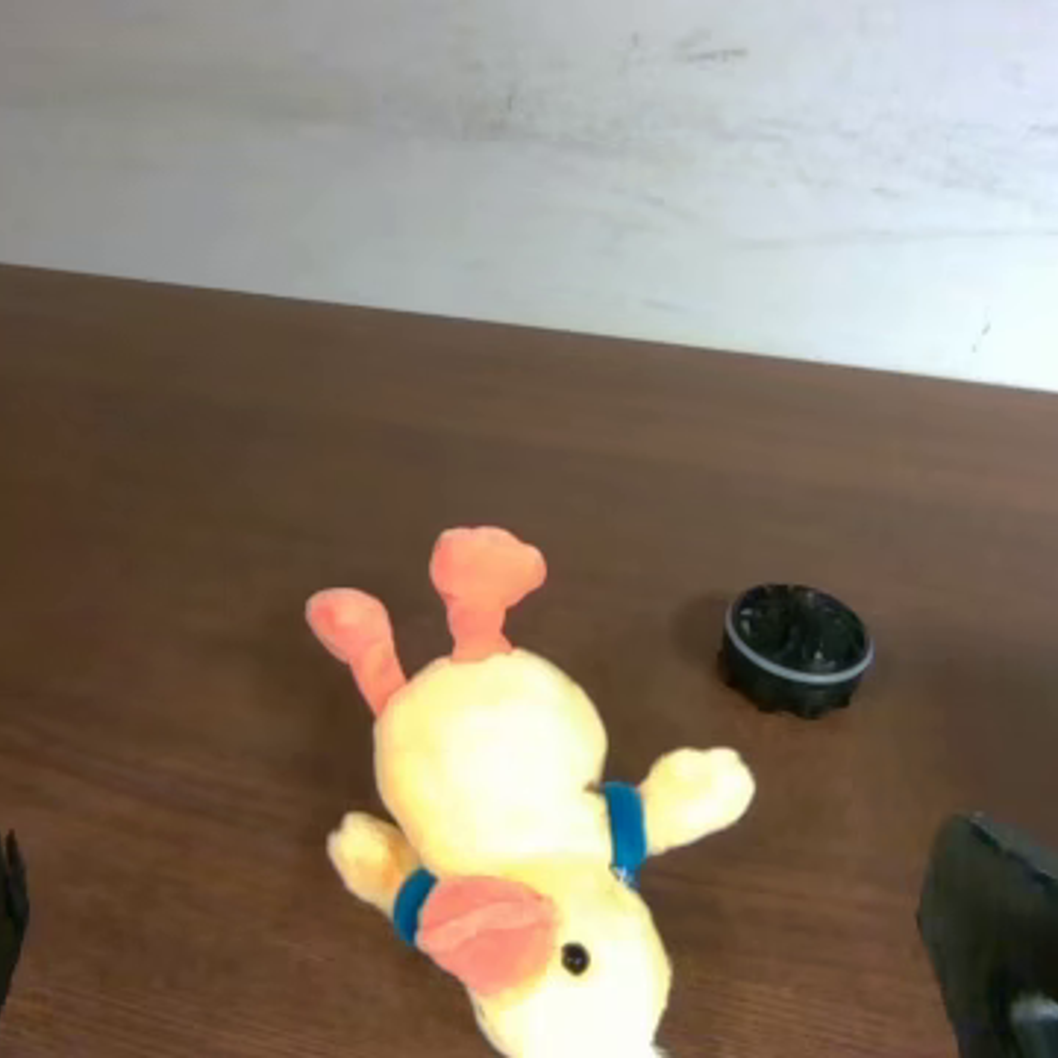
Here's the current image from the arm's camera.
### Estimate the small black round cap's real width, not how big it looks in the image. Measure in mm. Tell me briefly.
Probably around 52 mm.

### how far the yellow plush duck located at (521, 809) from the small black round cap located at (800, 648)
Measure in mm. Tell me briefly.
It comes to 156 mm.

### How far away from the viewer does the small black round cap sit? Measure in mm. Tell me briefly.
It's roughly 354 mm from the lens.

